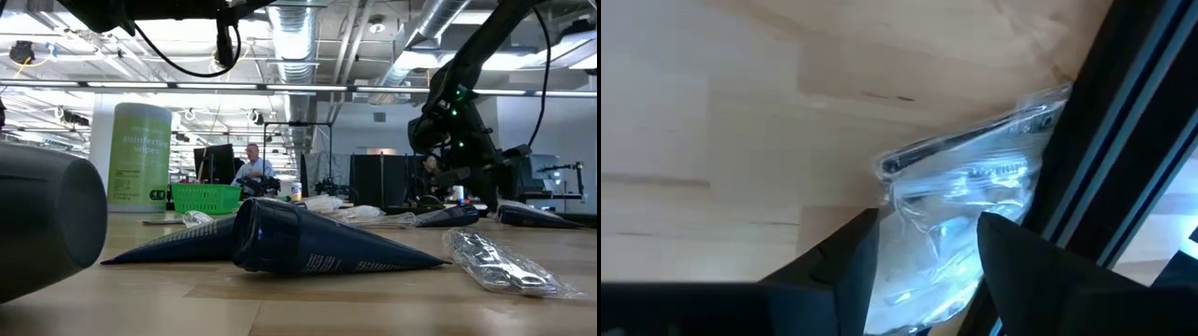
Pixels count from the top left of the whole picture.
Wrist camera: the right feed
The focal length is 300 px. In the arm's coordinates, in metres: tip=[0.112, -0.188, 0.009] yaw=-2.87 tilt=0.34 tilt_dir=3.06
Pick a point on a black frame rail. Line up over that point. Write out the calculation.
Black frame rail: pixel (1123, 121)
Spot straight below the gripper: (911, 194)
Offset right in the image ≈ 0.090 m
Offset up in the image ≈ 0.027 m
Image right, in the arm's axes = (cos(yaw), sin(yaw)) = (cos(-2.87), sin(-2.87)) = (-0.963, -0.268)
Image up, in the arm's axes = (-sin(yaw), cos(yaw)) = (0.268, -0.963)
Move = offset right × image right + offset up × image up = 0.090 × (-0.963, -0.268) + 0.027 × (0.268, -0.963) = (-0.079, -0.050) m
Goal = tip + move = (0.112, -0.188) + (-0.079, -0.050) = (0.033, -0.238) m
Distance to move = √((-0.079)² + (-0.050)²) = 0.093 m
Lined up before the move (within 0.02 m)? 0.093 ≥ 0.02, so no
